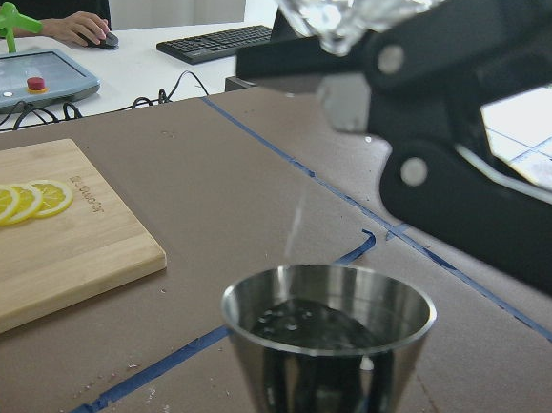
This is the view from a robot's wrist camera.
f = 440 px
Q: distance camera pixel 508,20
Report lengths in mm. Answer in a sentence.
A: That's 66mm.
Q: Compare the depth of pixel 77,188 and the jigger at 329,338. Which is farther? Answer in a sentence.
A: Pixel 77,188 is farther.
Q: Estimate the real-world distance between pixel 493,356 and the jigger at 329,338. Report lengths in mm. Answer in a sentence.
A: They're about 288mm apart.
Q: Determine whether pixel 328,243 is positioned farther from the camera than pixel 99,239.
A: yep
